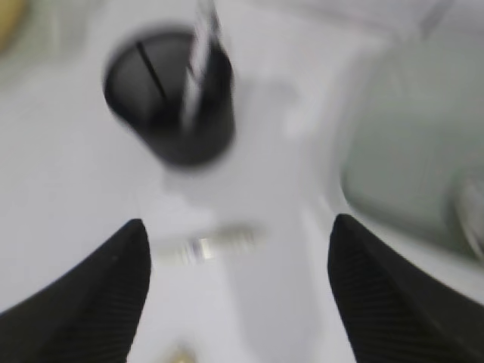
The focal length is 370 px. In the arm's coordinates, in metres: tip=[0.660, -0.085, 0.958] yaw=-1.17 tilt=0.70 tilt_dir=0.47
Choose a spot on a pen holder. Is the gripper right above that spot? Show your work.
Pen holder: at (147, 73)
Where the gripper would land: (250, 260)
Error right in the picture ≈ -0.071 m
Error up in the picture ≈ 0.131 m
Picture right, in the arm's axes = (cos(yaw), sin(yaw)) = (cos(-1.17), sin(-1.17)) = (0.390, -0.921)
Picture up, in the arm's axes = (-sin(yaw), cos(yaw)) = (0.921, 0.390)
Move = error right * picture right + error up * picture up = -0.071 * (0.390, -0.921) + 0.131 * (0.921, 0.390) = (0.093, 0.116) m
Goal = tip + move = (0.660, -0.085) + (0.093, 0.116) = (0.753, 0.031) m
Distance to move = sqrt(0.093^2 + 0.116^2) = 0.149 m
Lined up (within 0.02 m)? 0.149 >= 0.02, so no
